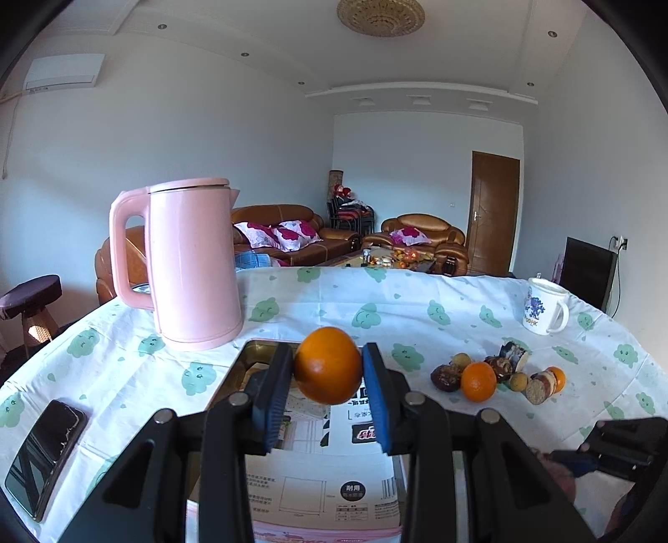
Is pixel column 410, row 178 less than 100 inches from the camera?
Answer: no
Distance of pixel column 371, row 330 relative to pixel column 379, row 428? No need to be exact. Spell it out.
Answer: thirteen inches
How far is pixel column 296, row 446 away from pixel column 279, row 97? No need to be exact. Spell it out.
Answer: one hundred sixty inches
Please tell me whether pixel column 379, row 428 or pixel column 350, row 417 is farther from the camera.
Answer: pixel column 350, row 417
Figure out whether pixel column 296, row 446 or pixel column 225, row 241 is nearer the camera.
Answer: pixel column 296, row 446
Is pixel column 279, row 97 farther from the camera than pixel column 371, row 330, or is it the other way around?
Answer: pixel column 279, row 97
